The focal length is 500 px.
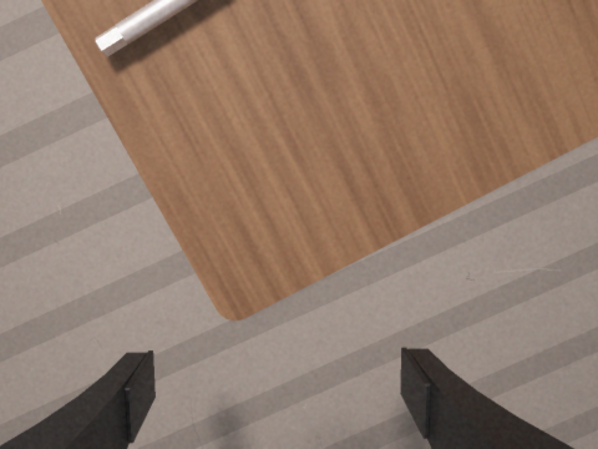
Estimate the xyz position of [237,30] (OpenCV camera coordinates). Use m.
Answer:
(-0.026, -0.080, 0.206)

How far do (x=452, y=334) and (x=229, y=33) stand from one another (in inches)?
6.55

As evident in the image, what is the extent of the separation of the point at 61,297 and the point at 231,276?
0.076m

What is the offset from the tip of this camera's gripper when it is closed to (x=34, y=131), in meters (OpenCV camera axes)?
(-0.105, -0.080, 0.066)

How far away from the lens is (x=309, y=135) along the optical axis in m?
0.214

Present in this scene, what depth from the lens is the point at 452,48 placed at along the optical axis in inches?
8.41

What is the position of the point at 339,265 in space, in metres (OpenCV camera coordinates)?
(0.018, 0.018, 0.224)

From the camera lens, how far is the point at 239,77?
20.9 centimetres

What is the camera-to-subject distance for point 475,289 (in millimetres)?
232

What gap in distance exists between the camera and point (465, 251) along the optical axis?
228mm

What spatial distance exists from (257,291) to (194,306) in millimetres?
29

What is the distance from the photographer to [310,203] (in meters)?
0.219

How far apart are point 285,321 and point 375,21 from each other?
5.31 inches

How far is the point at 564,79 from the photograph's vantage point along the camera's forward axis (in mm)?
219

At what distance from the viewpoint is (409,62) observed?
21.3 cm

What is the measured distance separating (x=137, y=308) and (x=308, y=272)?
0.256ft

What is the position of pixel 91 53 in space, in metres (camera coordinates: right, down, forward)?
(-0.085, -0.070, 0.202)

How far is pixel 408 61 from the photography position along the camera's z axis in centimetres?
21.3

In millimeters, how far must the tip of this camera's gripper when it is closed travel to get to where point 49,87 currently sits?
152

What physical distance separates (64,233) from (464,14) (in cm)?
19.4
